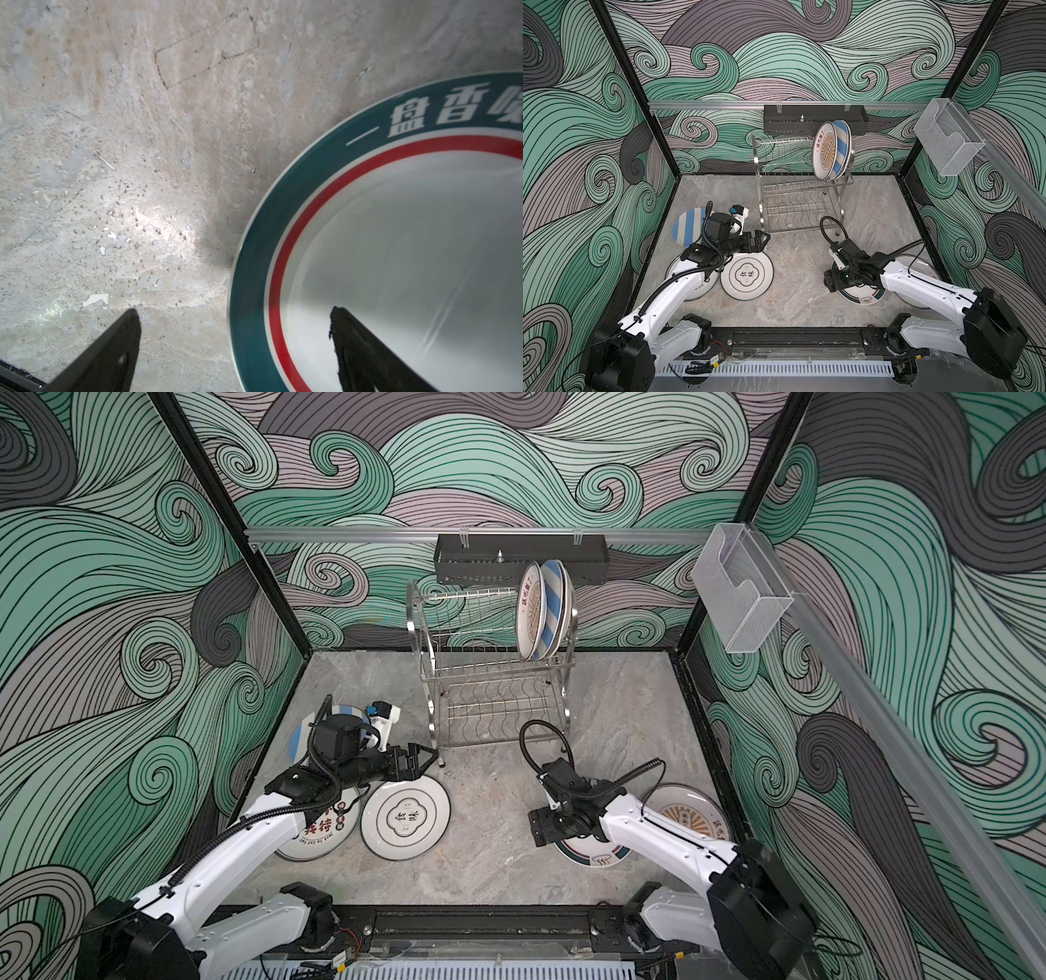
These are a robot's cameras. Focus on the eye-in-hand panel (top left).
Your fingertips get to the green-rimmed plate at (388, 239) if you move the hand 8.2 cm to the right, 1.5 cm up and 3.1 cm forward.
